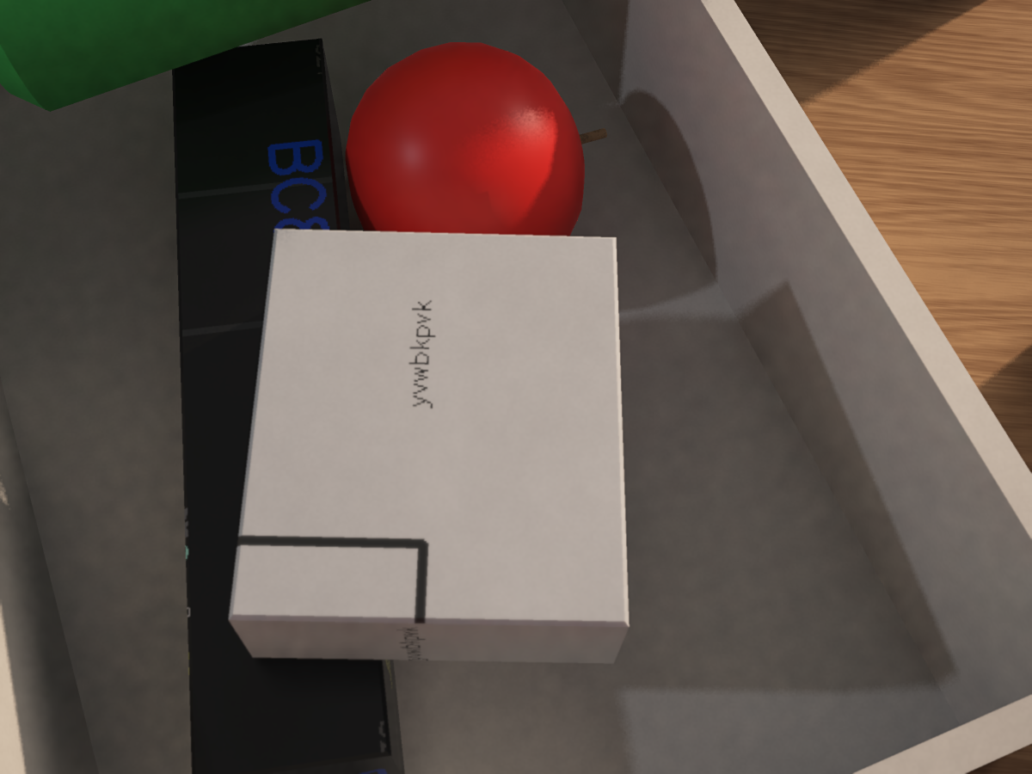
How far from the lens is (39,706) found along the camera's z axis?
24.7cm

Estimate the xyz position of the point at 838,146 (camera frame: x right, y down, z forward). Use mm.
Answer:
(94, -70, 355)

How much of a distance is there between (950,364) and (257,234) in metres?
0.156

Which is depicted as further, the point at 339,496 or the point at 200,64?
the point at 200,64

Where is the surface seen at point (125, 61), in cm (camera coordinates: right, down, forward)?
(-8.9, -7.4, 27.7)

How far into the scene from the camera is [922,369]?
0.792 feet

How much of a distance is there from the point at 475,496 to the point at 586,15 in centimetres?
18.6

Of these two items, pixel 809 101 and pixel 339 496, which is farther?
pixel 809 101

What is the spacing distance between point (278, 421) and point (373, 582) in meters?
0.037

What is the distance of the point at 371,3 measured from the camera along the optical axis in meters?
0.372

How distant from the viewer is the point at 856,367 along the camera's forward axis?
26.8 centimetres

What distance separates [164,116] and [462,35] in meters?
0.091

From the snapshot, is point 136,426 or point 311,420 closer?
point 311,420

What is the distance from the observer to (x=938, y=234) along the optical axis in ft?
1.123

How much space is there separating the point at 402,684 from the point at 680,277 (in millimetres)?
131

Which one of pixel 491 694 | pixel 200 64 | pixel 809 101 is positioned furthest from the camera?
pixel 809 101

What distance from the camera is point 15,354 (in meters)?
0.318

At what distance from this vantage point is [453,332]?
24.2 cm

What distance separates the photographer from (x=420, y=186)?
279mm

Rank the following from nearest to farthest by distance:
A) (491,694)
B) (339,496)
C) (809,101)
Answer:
(339,496), (491,694), (809,101)

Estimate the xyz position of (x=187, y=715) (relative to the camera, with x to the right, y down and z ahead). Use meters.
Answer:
(-0.075, 0.075, 0.279)

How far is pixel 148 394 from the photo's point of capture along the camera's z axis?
1.030 ft

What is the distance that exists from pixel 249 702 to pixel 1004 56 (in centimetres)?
29.0
